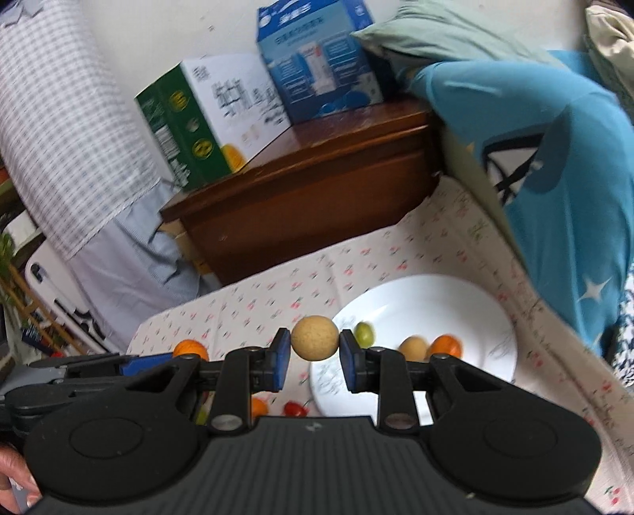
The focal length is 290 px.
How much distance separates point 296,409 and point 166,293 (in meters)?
0.57

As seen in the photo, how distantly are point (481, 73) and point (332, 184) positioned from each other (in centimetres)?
27.4

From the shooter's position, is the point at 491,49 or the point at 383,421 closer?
the point at 383,421

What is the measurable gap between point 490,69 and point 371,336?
0.913 feet

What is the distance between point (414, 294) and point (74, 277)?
84.0 cm

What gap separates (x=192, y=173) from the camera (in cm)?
42.9

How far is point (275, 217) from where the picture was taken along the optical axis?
47.6 centimetres

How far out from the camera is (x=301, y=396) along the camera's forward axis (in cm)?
28.6

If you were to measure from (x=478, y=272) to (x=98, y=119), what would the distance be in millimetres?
843

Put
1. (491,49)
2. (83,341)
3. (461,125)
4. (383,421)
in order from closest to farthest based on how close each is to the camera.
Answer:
(383,421) < (461,125) < (491,49) < (83,341)

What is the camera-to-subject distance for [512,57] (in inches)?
11.79

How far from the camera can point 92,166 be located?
0.53m

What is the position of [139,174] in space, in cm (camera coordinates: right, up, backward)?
(-45.3, 24.0, -65.5)

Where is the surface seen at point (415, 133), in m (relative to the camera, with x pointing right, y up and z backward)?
(0.138, 0.180, -0.355)

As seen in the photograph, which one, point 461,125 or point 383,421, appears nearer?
point 383,421

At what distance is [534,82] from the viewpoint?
122mm

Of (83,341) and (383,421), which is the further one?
(83,341)

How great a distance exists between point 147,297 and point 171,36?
75.4cm

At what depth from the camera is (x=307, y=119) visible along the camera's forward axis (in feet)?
2.00

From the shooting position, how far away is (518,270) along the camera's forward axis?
0.21 m

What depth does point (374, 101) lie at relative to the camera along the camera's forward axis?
19.87 inches

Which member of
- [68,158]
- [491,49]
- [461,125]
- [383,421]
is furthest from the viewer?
[68,158]

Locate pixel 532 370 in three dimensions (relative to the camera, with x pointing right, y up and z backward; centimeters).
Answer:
(19.1, -9.0, -19.3)
